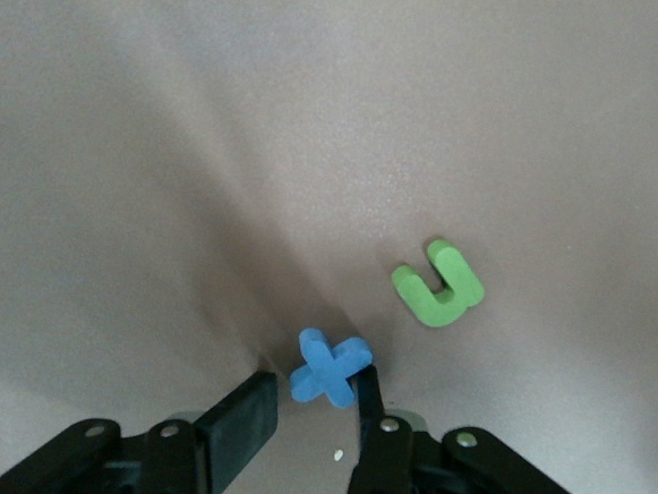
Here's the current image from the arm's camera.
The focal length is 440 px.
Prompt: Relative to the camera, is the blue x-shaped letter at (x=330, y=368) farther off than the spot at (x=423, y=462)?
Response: Yes

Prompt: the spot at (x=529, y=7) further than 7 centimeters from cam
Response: Yes

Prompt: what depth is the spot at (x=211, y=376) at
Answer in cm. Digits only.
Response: 14.7

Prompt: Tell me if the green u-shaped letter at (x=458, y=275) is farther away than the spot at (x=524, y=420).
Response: No

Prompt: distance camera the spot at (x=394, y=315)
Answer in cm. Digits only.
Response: 14.8

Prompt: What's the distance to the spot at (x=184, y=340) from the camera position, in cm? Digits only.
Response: 14.1

